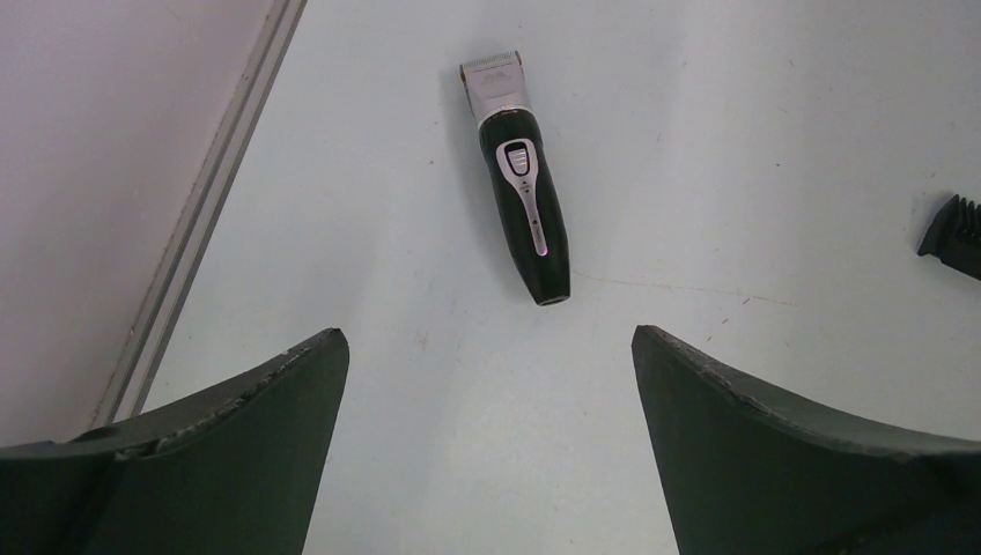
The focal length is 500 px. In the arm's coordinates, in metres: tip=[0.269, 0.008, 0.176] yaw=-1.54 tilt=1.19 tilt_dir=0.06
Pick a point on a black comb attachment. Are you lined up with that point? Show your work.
Black comb attachment: pixel (951, 242)
Going straight down, the gripper lands at: (513, 392)
Offset right in the image ≈ 0.273 m
Offset up in the image ≈ 0.086 m
Image right, in the arm's axes = (cos(yaw), sin(yaw)) = (cos(-1.54), sin(-1.54)) = (0.031, -1.000)
Image up, in the arm's axes = (-sin(yaw), cos(yaw)) = (1.000, 0.031)
Move = offset right × image right + offset up × image up = 0.273 × (0.031, -1.000) + 0.086 × (1.000, 0.031) = (0.094, -0.270) m
Target = tip + move = (0.269, 0.008) + (0.094, -0.270) = (0.363, -0.262) m
Distance to move = √(0.094² + (-0.270)²) = 0.286 m
Lined up (within 0.02 m)? 0.286 ≥ 0.02, so no
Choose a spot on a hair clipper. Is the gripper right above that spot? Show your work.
Hair clipper: pixel (492, 75)
Going straight down, the gripper lands at: (513, 392)
Offset right in the image ≈ -0.009 m
Offset up in the image ≈ 0.209 m
Image right, in the arm's axes = (cos(yaw), sin(yaw)) = (cos(-1.54), sin(-1.54)) = (0.031, -1.000)
Image up, in the arm's axes = (-sin(yaw), cos(yaw)) = (1.000, 0.031)
Move = offset right × image right + offset up × image up = -0.009 × (0.031, -1.000) + 0.209 × (1.000, 0.031) = (0.209, 0.015) m
Target = tip + move = (0.269, 0.008) + (0.209, 0.015) = (0.478, 0.023) m
Distance to move = √(0.209² + 0.015²) = 0.210 m
Lined up (within 0.02 m)? 0.210 ≥ 0.02, so no
